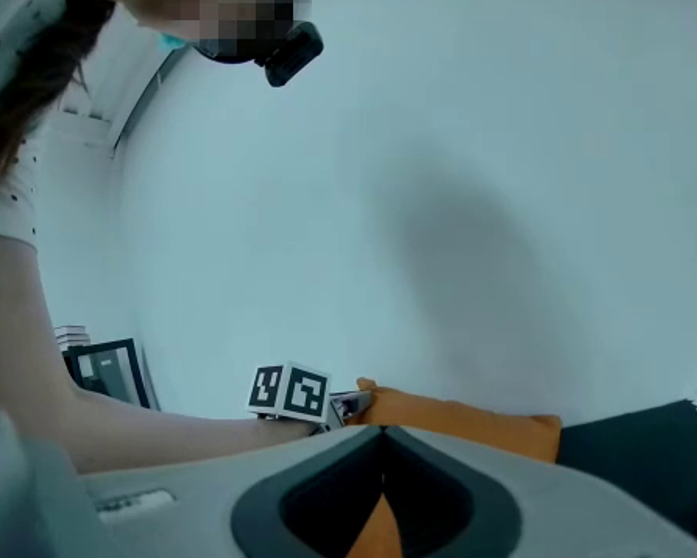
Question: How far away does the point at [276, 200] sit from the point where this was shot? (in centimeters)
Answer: 58.5

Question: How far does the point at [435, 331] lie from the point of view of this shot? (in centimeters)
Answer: 39.7

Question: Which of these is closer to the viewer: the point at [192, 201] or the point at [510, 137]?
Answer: point at [510, 137]

